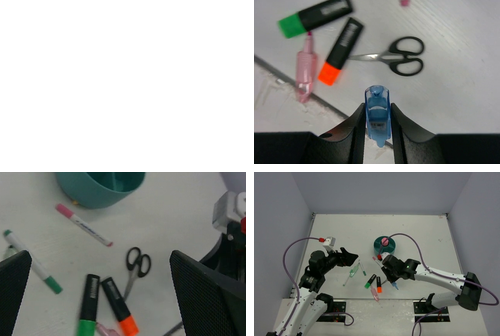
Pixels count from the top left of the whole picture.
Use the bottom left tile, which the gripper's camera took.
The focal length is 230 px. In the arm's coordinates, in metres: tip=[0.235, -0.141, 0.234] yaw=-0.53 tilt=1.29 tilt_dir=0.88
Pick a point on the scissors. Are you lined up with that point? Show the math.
Scissors: pixel (137, 263)
Going straight down, the gripper lands at: (20, 298)
Error right in the picture: about 0.213 m
Error up in the picture: about 0.078 m
Picture right, in the arm's axes = (cos(yaw), sin(yaw)) = (cos(-0.53), sin(-0.53)) = (0.863, -0.506)
Picture up, in the arm's axes = (-sin(yaw), cos(yaw)) = (0.506, 0.863)
Move = error right * picture right + error up * picture up = 0.213 * (0.863, -0.506) + 0.078 * (0.506, 0.863) = (0.223, -0.040) m
Goal = tip + move = (0.235, -0.141) + (0.223, -0.040) = (0.458, -0.181) m
Length of the move = sqrt(0.223^2 + (-0.040)^2) = 0.227 m
Lined up (within 0.02 m)? 0.227 >= 0.02, so no
